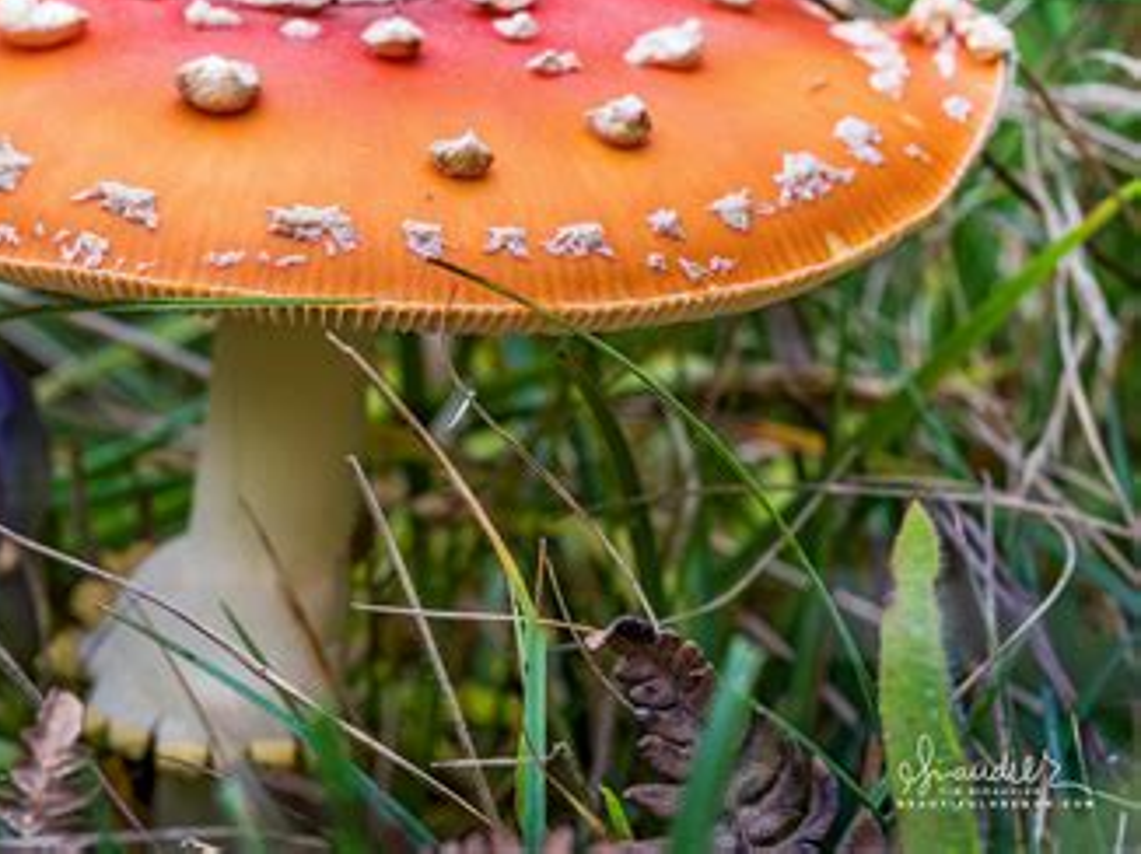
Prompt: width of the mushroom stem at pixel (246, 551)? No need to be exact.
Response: 0.02 metres

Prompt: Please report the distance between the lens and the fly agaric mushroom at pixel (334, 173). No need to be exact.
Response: 0.31 metres

